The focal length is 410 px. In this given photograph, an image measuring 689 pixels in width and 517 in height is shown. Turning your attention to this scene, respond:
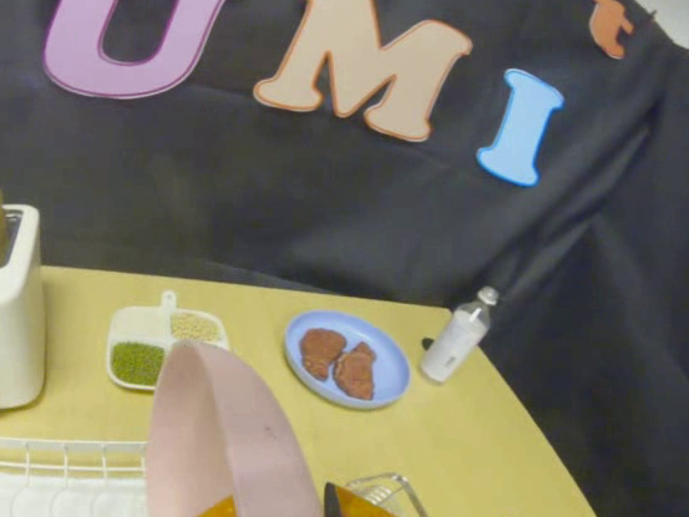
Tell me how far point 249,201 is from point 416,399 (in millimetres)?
516

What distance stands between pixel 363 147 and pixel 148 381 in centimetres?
62.2

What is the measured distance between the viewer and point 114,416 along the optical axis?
14.05 inches

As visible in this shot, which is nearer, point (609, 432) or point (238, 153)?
point (238, 153)

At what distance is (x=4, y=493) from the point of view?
0.200 metres

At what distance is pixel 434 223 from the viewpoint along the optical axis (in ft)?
3.025

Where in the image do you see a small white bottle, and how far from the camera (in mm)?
[457, 334], 638 mm

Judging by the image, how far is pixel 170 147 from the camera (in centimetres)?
65.7

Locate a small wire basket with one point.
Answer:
(395, 492)

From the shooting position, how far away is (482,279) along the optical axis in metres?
1.057

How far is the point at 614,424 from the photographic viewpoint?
85.8cm

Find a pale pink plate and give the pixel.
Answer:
[231,467]

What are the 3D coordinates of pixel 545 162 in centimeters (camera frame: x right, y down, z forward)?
(51.1, -30.3, 93.3)

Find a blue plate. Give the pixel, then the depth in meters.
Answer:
(349,359), 0.606 meters

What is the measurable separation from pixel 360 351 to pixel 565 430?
0.821m

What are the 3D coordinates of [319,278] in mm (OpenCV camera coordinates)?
(-55, 50, 911)

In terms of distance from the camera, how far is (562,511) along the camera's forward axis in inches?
17.75

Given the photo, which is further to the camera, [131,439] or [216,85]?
[216,85]

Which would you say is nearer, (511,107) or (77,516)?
(77,516)

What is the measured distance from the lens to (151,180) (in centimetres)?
67.8

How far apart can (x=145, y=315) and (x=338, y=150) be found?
0.499m
